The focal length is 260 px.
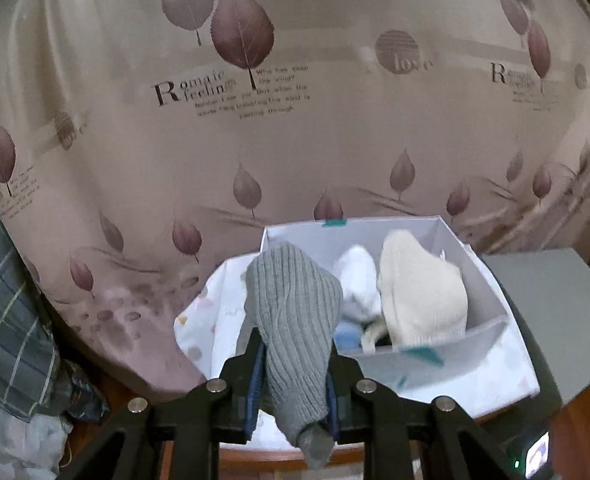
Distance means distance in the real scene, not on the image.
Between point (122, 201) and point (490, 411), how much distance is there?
68.0 cm

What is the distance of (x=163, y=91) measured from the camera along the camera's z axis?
0.341 meters

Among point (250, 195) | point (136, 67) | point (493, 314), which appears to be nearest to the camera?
point (493, 314)

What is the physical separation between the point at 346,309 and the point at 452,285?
0.434ft

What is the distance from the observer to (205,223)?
1.666 feet

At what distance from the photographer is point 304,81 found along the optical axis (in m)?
0.352

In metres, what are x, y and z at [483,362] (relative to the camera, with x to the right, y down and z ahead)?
(0.275, 0.168, 0.276)

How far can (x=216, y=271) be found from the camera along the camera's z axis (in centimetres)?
52.3

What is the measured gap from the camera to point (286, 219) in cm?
52.1

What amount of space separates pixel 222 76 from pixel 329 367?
411mm

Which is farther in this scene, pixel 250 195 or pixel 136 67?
pixel 250 195

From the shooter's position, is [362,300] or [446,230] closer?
[362,300]

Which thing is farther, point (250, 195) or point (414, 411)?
point (250, 195)

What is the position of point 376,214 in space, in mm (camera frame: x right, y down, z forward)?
(169, -55, 525)

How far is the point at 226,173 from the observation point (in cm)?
44.9

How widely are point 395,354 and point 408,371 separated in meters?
0.057

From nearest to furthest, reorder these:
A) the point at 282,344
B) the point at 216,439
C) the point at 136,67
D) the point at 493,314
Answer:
1. the point at 216,439
2. the point at 282,344
3. the point at 493,314
4. the point at 136,67

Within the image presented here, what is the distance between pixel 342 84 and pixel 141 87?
324 mm

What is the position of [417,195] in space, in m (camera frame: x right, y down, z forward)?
(0.251, -0.095, 0.494)

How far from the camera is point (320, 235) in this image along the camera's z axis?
412mm

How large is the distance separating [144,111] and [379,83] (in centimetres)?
38.3

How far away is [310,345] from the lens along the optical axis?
94 millimetres

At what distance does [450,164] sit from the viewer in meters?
0.441
